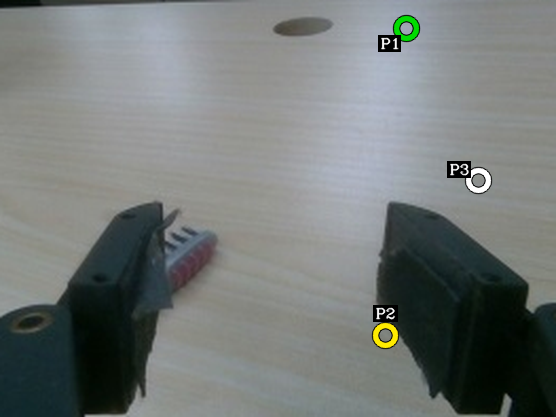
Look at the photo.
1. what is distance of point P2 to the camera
14.9 cm.
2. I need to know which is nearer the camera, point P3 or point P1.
Point P3.
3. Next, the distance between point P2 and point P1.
28.0 cm.
